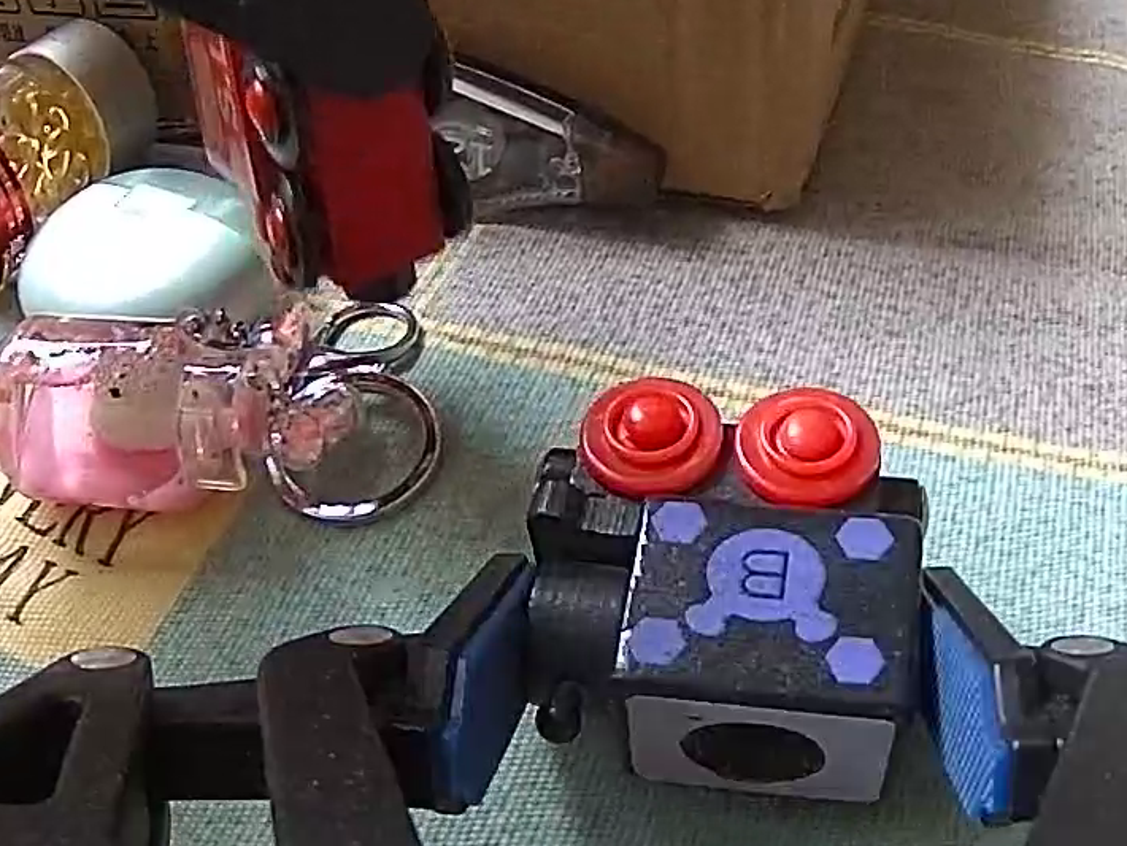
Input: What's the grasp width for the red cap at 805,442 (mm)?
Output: Close to 17 mm.
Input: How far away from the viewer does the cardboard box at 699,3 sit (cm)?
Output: Depth: 22 cm.
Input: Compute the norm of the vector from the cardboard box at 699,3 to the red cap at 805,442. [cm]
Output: About 11 cm, straight-line.
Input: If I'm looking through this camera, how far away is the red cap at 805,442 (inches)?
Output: 6 in from the camera.
